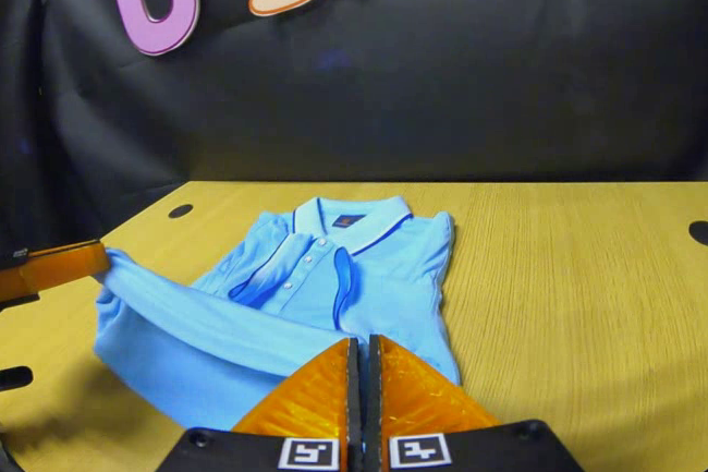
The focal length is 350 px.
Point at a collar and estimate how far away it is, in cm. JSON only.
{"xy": [386, 214], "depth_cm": 47.3}
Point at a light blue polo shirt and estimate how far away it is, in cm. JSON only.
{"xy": [332, 274], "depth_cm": 36.8}
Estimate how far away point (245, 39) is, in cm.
49.7
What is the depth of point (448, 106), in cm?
47.5
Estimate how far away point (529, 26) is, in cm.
37.7
